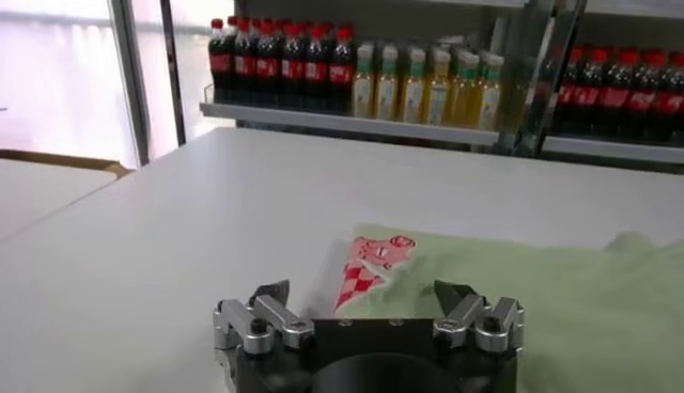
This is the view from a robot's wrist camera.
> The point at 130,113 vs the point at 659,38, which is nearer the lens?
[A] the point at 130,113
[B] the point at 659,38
[B]
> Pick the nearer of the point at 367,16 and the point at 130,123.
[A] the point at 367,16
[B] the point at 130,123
[A]
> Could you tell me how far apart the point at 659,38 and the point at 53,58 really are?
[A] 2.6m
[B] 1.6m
[A]
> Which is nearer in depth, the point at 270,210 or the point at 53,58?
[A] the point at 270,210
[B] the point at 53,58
[A]
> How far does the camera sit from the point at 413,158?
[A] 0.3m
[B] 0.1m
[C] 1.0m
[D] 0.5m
[D]
